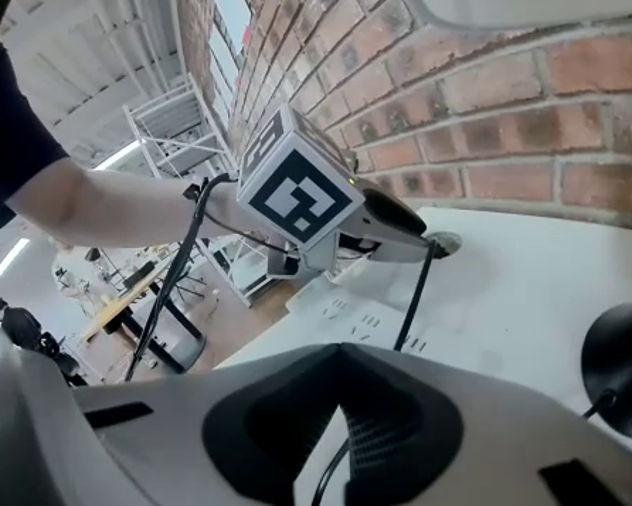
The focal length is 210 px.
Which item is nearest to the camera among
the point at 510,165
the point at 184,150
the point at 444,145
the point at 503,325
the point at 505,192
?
the point at 503,325

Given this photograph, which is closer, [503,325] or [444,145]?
[503,325]

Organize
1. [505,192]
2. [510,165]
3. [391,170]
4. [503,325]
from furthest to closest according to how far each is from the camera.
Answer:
1. [391,170]
2. [505,192]
3. [510,165]
4. [503,325]

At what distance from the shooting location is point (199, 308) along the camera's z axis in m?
2.384

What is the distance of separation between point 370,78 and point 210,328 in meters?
2.180

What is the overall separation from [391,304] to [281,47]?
578 mm

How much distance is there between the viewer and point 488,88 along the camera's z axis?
0.146m

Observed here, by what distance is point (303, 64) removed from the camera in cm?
36.0

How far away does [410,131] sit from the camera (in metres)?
0.273

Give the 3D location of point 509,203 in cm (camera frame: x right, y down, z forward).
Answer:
(24.6, -6.0, 20.5)

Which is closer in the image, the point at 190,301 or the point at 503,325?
the point at 503,325

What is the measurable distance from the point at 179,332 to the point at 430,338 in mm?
2610

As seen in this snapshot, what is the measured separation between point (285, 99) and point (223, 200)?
0.508 meters

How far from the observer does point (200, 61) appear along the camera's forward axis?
1006mm

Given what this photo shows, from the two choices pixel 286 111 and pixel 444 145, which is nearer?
pixel 286 111

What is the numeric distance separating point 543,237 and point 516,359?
0.482 feet

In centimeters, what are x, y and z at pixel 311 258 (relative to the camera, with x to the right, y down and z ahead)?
(-0.4, 0.5, 17.7)

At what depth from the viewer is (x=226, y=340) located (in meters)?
1.631

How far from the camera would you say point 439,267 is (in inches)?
8.36

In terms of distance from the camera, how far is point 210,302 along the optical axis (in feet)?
7.744

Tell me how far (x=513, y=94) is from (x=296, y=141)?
231 millimetres

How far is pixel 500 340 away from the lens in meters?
0.118

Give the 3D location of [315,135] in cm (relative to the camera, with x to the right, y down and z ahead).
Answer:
(-0.2, -8.0, 13.4)
